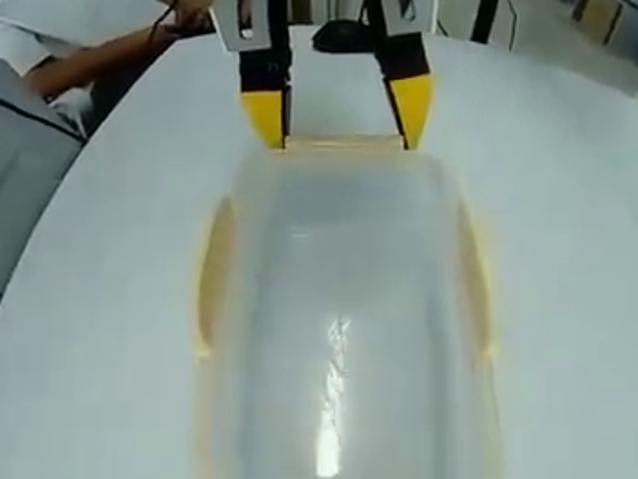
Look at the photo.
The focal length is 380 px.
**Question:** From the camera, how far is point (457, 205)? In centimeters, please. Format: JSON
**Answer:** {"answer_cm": 27.1}

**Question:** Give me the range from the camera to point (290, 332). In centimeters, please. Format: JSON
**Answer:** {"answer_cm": 21.1}

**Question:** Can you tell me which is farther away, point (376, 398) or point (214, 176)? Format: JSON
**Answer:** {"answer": "point (214, 176)"}

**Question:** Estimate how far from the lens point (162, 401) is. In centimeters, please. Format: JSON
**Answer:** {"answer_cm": 18.7}

